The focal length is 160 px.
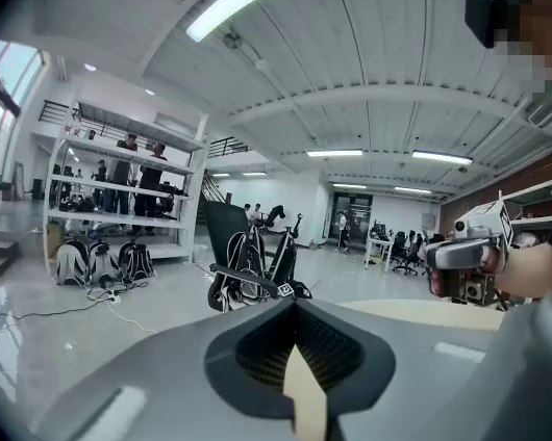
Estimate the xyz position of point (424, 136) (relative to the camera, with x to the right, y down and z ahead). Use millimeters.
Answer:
(2743, -1611, 2013)

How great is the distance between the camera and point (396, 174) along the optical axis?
13.133 feet

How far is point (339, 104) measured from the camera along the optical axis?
209.8cm

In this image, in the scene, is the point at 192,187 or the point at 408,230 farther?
the point at 408,230

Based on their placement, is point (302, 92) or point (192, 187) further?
point (192, 187)

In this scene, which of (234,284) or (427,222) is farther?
(427,222)

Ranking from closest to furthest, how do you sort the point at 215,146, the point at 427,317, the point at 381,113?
the point at 427,317 → the point at 381,113 → the point at 215,146

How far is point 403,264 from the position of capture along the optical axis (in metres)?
3.949

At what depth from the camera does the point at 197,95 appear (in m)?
2.344

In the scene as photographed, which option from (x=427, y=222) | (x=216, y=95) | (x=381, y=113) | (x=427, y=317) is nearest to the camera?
(x=427, y=317)

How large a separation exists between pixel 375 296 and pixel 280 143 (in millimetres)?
4051

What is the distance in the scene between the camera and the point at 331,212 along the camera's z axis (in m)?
5.365

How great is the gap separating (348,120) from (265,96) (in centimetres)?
154.2

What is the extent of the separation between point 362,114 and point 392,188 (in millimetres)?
3361

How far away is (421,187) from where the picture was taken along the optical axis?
3909mm

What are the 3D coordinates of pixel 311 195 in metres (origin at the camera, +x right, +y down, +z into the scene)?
(1.138, -0.821, 4.902)

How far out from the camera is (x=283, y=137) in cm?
364.3

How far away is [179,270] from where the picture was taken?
2042 mm

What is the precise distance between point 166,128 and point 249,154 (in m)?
3.548

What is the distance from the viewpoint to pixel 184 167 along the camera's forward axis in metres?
2.129

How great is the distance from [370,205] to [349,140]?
8.927 feet

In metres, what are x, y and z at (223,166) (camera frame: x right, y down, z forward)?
(-1.978, -1.991, 5.650)

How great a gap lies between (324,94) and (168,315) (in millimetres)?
3216
